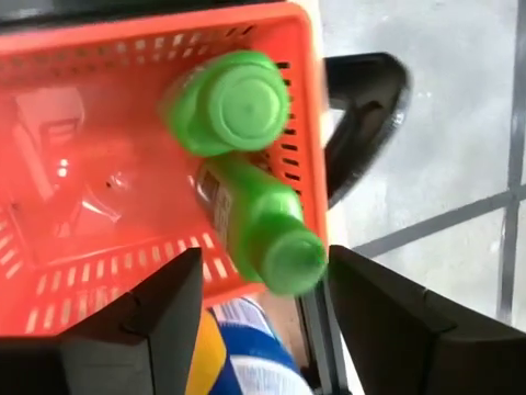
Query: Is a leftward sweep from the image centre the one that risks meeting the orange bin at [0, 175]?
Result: yes
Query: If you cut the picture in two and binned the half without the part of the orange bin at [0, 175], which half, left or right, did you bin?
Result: right
